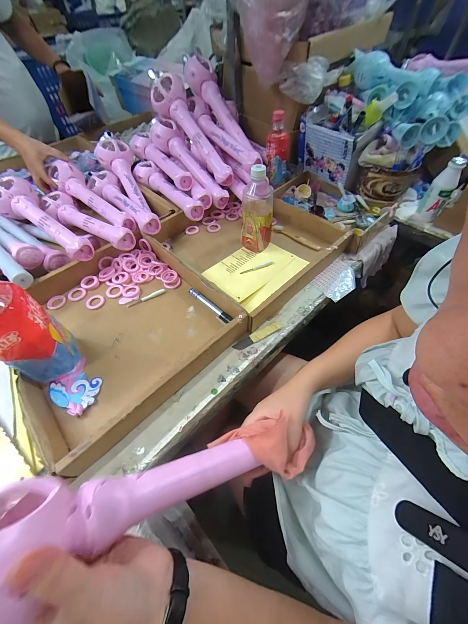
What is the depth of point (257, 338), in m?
0.47
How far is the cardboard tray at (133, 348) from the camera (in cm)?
47.2
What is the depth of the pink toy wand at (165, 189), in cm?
67.2
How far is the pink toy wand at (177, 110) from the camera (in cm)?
66.3
